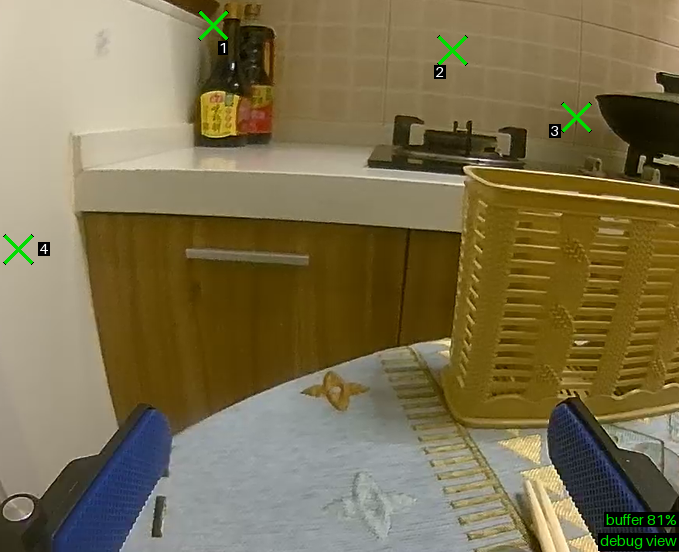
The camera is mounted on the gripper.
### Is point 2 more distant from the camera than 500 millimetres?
Yes.

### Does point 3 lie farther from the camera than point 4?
Yes.

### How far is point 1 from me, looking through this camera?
841 millimetres.

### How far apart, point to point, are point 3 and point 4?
1090 millimetres.

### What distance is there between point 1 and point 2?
515 millimetres.

